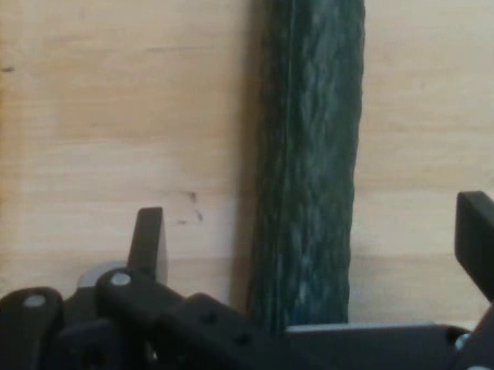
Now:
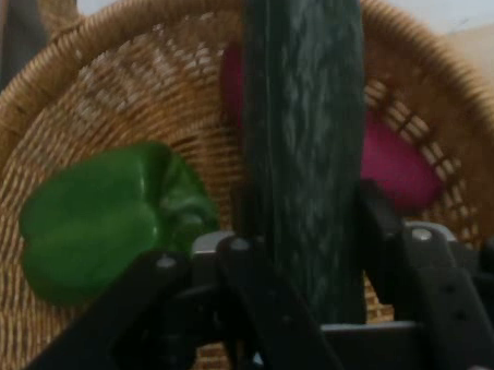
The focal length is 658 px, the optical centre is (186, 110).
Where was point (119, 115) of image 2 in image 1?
out of view
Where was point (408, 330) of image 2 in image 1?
on the gripper
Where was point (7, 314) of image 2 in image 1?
out of view
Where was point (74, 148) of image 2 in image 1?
out of view
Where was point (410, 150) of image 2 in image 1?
out of view
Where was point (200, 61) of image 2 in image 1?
out of view
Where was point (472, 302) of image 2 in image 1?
on the gripper
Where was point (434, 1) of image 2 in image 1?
out of view
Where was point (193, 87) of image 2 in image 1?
out of view
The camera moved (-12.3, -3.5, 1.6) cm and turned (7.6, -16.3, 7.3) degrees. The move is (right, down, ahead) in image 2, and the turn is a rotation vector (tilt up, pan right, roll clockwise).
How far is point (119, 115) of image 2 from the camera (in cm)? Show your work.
Match in image 1: out of view, so can't triangulate
Depth: about 34.9 cm
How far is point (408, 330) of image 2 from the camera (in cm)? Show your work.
Match in image 1: it moves with the camera, so can't triangulate
Depth: about 11.2 cm
